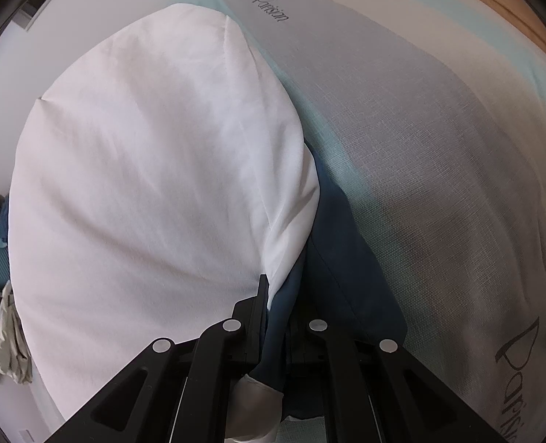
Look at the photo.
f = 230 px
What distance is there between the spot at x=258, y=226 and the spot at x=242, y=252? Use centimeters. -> Roughly 1.6 centimeters.
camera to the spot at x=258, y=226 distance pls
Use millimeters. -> Roughly 120 millimeters.
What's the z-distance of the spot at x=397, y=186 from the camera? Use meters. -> Roughly 0.120 meters.
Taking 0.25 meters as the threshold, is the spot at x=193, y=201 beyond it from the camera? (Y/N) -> N.
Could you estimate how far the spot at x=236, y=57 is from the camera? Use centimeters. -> Roughly 13.5 centimeters.
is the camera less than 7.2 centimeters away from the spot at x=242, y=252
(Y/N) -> N.
